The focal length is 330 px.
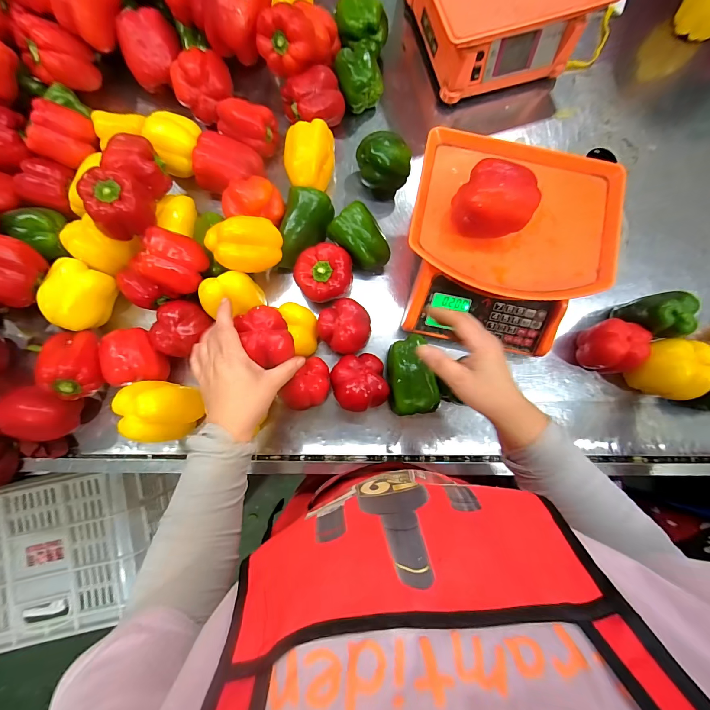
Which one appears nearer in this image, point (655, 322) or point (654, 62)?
point (655, 322)

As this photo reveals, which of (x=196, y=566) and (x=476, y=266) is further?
(x=476, y=266)

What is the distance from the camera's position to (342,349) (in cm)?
48.8

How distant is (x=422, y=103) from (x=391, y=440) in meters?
0.629

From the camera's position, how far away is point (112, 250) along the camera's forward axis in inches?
19.11

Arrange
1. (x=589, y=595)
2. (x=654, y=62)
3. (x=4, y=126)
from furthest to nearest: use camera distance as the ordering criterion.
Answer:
1. (x=654, y=62)
2. (x=4, y=126)
3. (x=589, y=595)

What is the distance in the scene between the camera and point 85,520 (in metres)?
0.723

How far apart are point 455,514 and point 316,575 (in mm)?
106

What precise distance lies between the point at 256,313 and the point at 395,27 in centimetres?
62.7

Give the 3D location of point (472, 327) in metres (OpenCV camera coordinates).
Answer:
(0.126, -0.029, 0.351)

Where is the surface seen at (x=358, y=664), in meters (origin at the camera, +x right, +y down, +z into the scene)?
(0.002, 0.161, 0.171)

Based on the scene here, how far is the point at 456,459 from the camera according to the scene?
534mm

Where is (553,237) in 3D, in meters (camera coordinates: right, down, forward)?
(0.276, -0.163, 0.456)

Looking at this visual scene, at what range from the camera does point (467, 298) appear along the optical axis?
498mm

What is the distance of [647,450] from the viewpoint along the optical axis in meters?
0.552

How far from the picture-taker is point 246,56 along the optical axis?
1.684 feet

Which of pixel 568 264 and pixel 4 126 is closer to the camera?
pixel 568 264

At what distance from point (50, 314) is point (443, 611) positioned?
0.589 m

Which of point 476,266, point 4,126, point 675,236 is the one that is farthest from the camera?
point 675,236

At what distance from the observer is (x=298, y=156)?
513 millimetres

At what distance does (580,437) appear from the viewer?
54.0 centimetres

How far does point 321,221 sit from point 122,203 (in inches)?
10.54

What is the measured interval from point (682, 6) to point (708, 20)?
0.201ft
